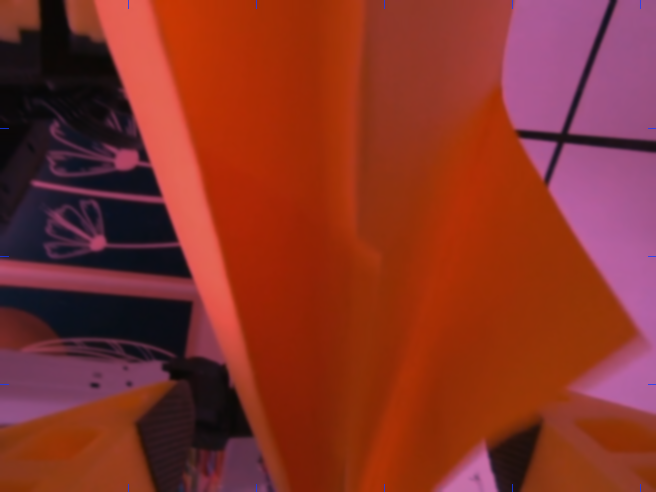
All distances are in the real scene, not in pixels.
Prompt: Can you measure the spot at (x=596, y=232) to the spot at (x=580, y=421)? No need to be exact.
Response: ~11 cm

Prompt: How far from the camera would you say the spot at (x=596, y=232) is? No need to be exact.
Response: ~16 cm

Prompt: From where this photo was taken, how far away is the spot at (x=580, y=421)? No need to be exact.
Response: ~7 cm

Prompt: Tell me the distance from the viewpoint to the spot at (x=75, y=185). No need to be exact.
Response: ~62 cm

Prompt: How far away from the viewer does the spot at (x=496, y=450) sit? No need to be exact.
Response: ~8 cm

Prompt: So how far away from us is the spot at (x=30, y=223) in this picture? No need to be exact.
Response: ~62 cm

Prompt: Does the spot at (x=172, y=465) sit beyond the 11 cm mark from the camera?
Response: no

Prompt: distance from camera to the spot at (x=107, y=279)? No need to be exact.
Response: ~68 cm

